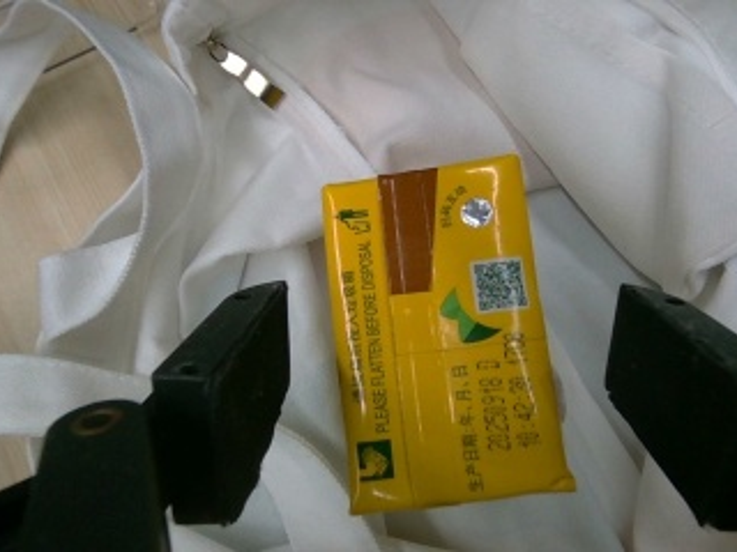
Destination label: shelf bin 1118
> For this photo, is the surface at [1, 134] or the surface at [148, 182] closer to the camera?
The surface at [148, 182]
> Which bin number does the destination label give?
The destination label gives bin number 1118.
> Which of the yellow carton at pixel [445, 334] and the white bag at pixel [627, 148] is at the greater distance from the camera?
The white bag
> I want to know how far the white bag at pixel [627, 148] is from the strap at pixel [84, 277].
18.8 cm
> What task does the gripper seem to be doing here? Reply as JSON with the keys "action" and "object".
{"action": "picking up or placing", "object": "yellow drink carton"}
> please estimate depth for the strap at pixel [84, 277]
15.7 cm
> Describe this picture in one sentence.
A yellow carton with printed text and a QR code lies on a white fabric bag, between the two black jaws of a gripper.
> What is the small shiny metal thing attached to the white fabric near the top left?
A zipper pull
